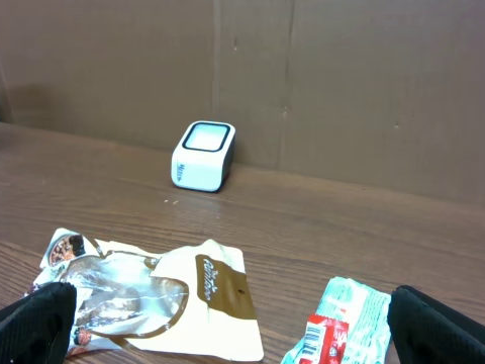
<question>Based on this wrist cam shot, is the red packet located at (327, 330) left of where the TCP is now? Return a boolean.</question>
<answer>false</answer>
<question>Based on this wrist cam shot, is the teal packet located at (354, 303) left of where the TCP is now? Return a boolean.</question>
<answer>false</answer>
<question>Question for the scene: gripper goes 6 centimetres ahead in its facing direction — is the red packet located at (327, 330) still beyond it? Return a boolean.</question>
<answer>true</answer>
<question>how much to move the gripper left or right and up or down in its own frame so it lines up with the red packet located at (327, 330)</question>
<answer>right by 8.0 centimetres; down by 16.0 centimetres</answer>
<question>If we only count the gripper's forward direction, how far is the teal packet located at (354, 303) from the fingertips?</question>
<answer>15.8 centimetres</answer>
